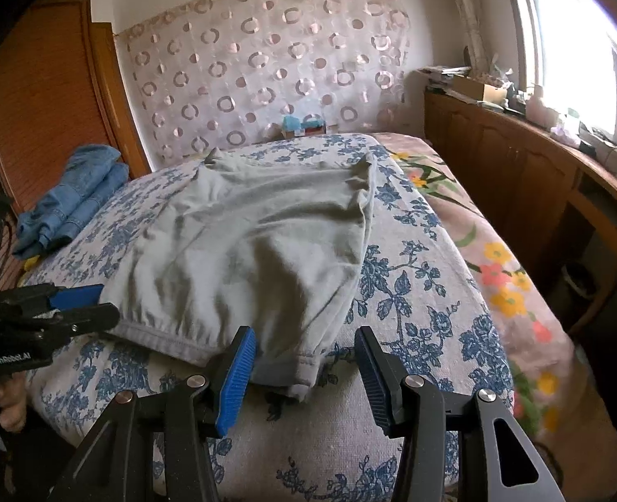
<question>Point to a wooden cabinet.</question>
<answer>(513, 179)</answer>
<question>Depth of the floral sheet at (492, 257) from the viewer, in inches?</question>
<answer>20</answer>
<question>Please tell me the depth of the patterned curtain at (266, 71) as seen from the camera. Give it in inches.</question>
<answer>61</answer>
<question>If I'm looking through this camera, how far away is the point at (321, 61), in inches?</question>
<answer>59</answer>
